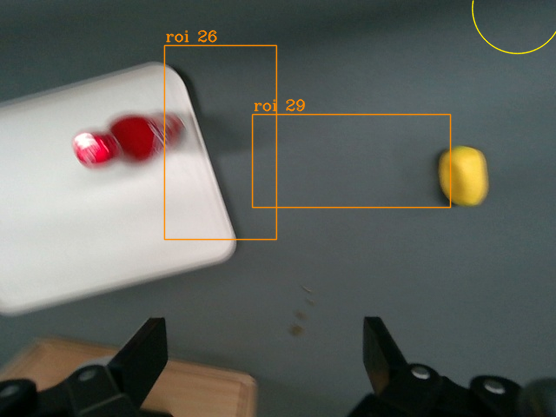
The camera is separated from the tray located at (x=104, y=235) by 46.2 cm.
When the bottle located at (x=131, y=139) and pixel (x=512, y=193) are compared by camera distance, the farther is pixel (x=512, y=193).
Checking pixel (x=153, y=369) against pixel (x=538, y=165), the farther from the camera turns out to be pixel (x=538, y=165).
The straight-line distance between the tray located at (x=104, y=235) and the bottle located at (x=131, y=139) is 23.8 cm.
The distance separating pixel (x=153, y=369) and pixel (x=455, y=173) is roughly 41.5 cm.
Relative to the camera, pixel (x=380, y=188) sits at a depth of 46.1 cm.
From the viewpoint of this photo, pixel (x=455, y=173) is 42.4 cm away.
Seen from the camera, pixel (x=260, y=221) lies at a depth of 46.7 cm.
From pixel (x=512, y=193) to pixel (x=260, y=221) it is 36.0 cm.
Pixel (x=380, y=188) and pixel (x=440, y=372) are 34.4 cm apart.
